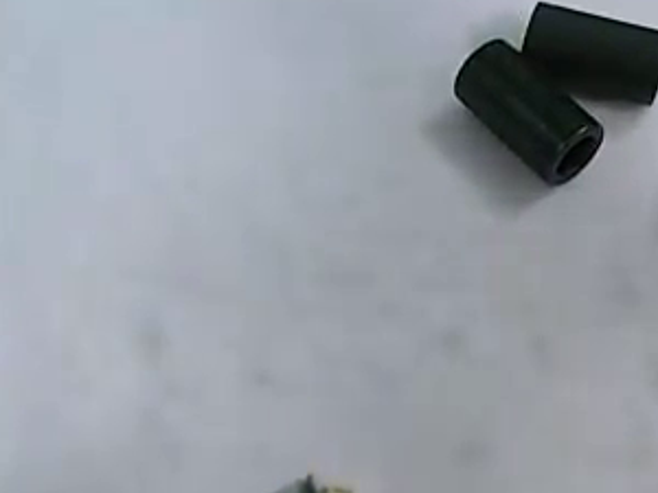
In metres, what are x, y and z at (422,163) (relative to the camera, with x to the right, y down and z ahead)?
(0.021, -0.019, 0.228)

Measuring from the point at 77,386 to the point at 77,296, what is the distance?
0.070 feet

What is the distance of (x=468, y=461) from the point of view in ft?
0.627

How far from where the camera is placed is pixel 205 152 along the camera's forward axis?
0.235 metres

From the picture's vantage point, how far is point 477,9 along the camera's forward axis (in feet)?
0.822

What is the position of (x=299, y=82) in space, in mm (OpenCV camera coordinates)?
(-7, -40, 243)

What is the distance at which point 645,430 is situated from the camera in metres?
0.191

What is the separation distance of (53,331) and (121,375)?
1.9 centimetres

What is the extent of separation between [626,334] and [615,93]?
63mm

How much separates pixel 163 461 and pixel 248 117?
86 millimetres

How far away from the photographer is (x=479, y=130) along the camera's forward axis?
0.760ft

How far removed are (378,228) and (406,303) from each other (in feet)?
0.065

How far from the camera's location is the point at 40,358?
0.210m

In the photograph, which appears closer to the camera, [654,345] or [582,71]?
[654,345]

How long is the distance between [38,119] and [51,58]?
0.019 meters

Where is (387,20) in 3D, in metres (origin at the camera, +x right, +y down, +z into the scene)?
(0.015, -0.056, 0.251)

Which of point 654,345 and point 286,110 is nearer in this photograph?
point 654,345

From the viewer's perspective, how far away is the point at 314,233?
0.724 feet

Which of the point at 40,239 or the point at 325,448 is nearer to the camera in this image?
the point at 325,448

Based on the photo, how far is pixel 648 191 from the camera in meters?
0.220

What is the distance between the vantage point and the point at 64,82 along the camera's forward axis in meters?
0.248
